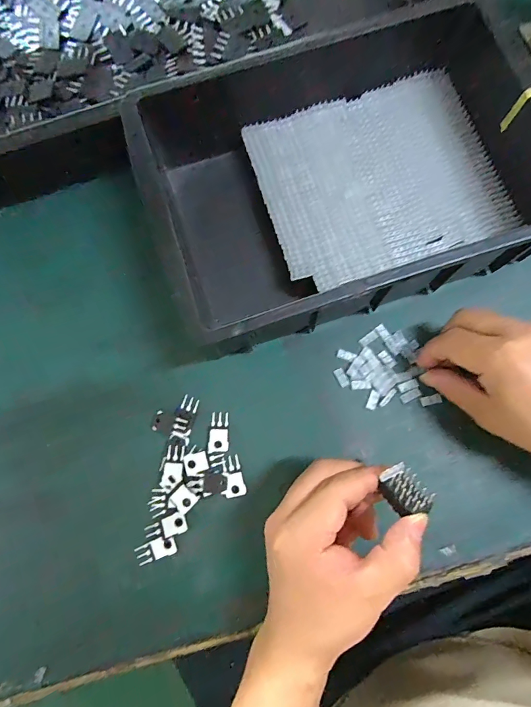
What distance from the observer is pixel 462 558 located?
296 mm

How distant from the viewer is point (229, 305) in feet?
1.123

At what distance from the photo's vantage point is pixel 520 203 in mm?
311

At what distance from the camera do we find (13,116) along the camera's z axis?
378mm

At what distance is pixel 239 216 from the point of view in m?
0.353

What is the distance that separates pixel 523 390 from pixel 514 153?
0.189 metres

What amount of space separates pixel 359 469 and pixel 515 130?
0.914 feet

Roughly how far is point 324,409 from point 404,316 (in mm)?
346

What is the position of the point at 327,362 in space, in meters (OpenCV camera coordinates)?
(0.052, 0.007, 0.328)

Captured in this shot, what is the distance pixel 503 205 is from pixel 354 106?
151 millimetres

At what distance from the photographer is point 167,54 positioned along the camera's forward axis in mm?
382

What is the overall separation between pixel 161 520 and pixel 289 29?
0.469m

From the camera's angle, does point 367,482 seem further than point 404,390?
No

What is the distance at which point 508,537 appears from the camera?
0.298 metres

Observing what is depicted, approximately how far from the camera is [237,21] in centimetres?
39.1

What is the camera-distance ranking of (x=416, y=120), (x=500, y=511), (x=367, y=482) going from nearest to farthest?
(x=367, y=482)
(x=500, y=511)
(x=416, y=120)

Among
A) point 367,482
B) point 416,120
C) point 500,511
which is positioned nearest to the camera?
point 367,482

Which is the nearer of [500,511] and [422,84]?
[500,511]

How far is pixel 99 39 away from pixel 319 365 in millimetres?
392

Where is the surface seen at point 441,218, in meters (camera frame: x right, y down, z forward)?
(0.142, -0.109, 0.317)

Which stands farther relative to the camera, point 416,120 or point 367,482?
point 416,120

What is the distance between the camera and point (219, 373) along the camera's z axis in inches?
12.93

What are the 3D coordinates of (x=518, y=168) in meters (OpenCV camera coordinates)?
(0.196, -0.143, 0.304)
